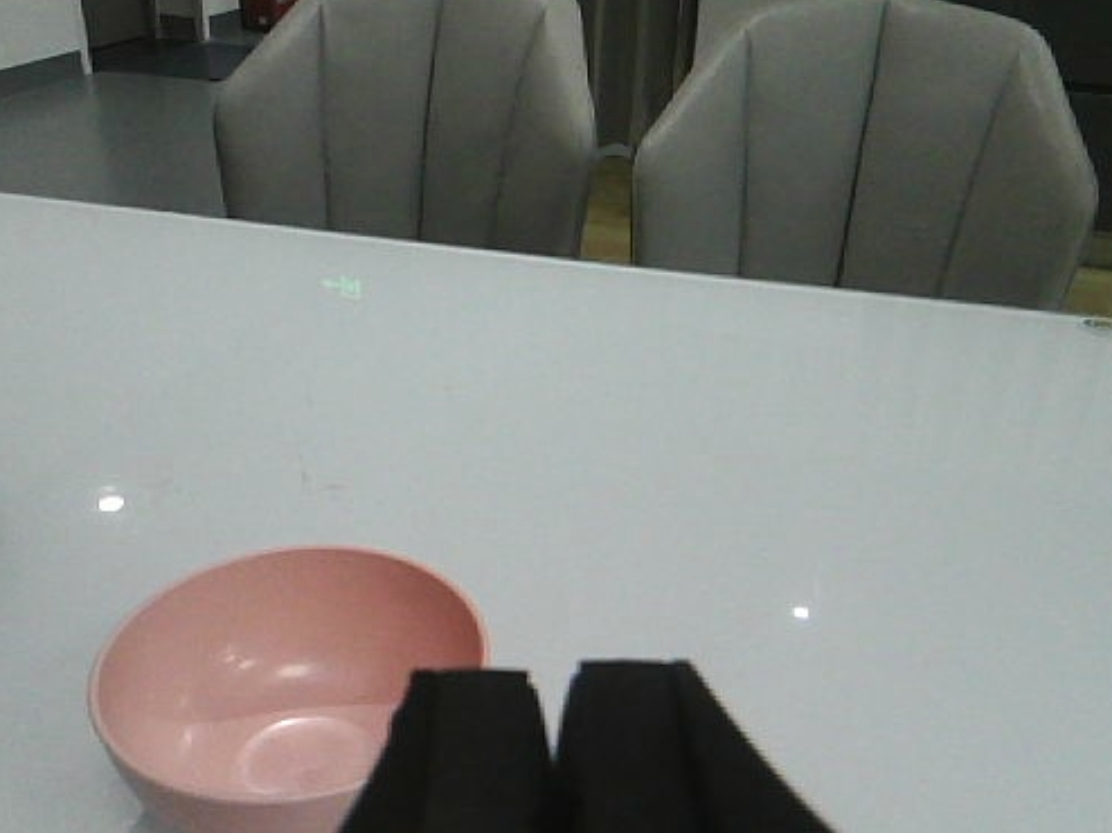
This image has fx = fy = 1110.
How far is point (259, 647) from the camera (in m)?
0.44
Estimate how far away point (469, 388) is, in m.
0.71
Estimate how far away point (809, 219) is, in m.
1.27
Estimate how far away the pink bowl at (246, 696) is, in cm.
42.2
